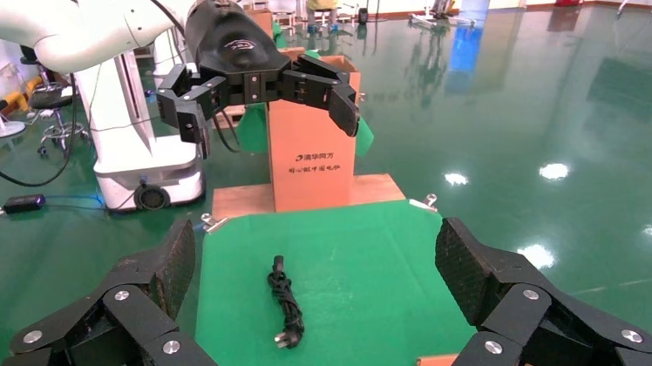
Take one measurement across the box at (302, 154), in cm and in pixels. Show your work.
True size ≈ 41.2 cm
Opposite edges: (270, 156), (355, 152)
Size in the image = √((355 - 270)² + (156 - 152)²) = 85 px
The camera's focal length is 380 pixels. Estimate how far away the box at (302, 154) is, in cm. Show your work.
Distance from the camera = focal length × true size / size in the image = 380 × 41.2 / 85 = 184.2 cm
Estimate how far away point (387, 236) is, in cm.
90.6
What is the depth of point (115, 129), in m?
2.10
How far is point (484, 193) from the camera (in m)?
2.12
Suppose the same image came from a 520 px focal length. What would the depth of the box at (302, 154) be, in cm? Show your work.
Distance from the camera = focal length × true size / size in the image = 520 × 41.2 / 85 = 252.0 cm
